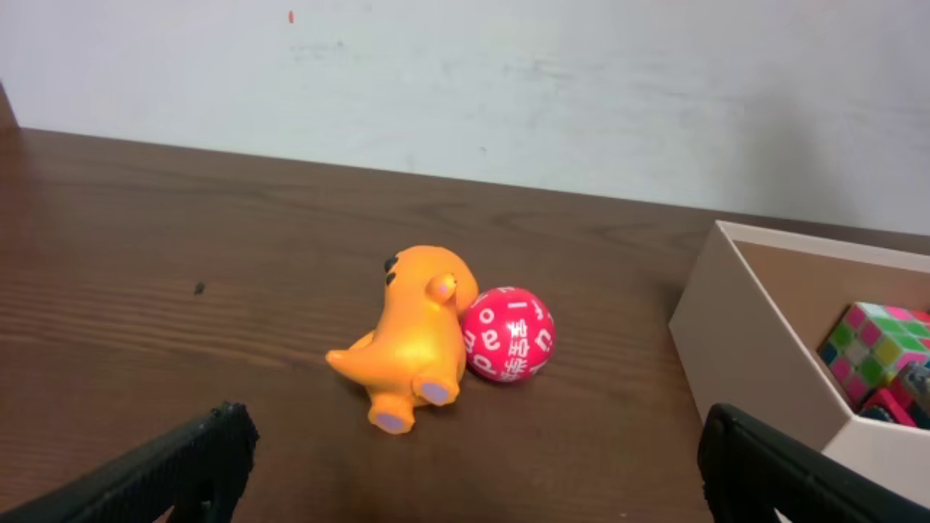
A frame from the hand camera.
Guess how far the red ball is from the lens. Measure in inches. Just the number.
11.5
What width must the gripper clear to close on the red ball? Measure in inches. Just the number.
2.2
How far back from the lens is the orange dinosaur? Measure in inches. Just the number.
10.1
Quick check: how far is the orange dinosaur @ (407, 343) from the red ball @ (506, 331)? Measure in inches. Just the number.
2.6
